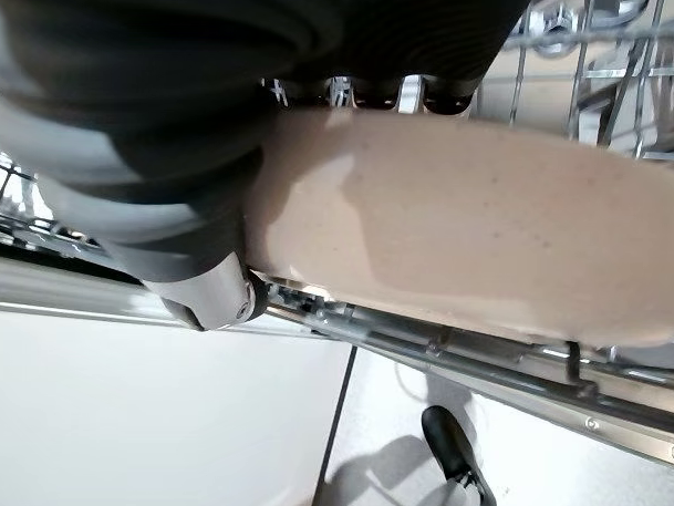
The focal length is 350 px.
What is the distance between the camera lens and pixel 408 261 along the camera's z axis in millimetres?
82

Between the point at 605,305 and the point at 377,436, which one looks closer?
the point at 605,305

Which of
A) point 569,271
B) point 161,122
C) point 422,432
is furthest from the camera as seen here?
point 422,432

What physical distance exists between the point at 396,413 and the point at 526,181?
725mm

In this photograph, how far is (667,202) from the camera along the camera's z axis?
68 millimetres

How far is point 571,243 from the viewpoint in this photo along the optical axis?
72 mm

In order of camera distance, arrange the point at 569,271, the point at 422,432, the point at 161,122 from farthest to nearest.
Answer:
the point at 422,432
the point at 569,271
the point at 161,122

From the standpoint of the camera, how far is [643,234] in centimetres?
6.9

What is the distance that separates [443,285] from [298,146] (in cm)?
4.7

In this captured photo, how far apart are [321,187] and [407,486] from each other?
0.78 meters

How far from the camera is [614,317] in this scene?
7.4cm

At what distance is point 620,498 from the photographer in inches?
21.06

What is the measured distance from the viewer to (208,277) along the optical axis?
0.09 m

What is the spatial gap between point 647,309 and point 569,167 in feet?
0.11

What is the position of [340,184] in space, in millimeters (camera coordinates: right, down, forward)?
(1, -16, 82)

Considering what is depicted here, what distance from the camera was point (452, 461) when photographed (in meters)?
0.62

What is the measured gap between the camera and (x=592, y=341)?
80 millimetres

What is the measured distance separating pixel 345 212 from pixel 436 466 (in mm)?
748

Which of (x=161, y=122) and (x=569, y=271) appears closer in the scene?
(x=161, y=122)

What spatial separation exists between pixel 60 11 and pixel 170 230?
3.5cm

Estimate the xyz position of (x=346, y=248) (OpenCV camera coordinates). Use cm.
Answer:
(0.3, -0.1, 8.7)

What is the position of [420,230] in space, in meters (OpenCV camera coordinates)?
(0.019, -0.005, 0.079)

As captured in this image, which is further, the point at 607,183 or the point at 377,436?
the point at 377,436
